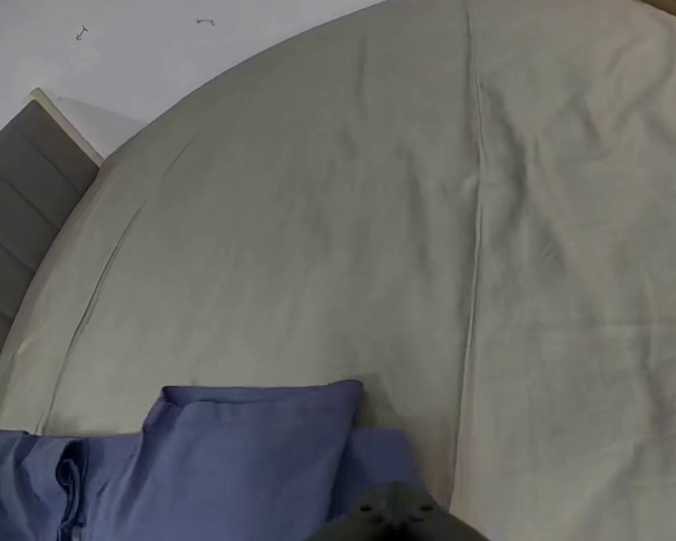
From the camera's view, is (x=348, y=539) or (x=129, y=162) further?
(x=129, y=162)

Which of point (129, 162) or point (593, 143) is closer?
point (593, 143)

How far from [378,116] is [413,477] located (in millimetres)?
342

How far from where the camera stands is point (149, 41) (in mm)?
899

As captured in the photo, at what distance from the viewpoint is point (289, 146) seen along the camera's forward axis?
0.420 meters

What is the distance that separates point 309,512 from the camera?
157 mm

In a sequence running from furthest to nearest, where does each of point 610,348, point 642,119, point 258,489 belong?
point 642,119 → point 258,489 → point 610,348

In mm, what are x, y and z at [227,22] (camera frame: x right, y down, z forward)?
(-321, -689, 885)

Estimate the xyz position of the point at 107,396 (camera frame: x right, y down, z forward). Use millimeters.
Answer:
(-225, 109, 306)

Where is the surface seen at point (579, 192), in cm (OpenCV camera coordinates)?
(15.6, -5.8, 21.3)

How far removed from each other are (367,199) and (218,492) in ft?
0.759

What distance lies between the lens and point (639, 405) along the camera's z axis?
12.5cm

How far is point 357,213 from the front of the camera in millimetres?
290

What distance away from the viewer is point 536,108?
28.6cm

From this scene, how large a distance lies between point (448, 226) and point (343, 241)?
0.077 meters

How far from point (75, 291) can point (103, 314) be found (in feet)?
0.552

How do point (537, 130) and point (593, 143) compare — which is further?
point (537, 130)

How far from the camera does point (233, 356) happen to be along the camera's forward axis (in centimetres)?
25.6

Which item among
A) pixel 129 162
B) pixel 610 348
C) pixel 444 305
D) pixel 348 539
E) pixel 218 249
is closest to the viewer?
pixel 348 539

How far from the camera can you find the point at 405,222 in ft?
0.854

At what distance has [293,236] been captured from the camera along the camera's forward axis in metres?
0.308

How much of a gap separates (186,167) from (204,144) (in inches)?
2.14

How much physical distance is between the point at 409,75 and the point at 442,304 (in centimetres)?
33.6
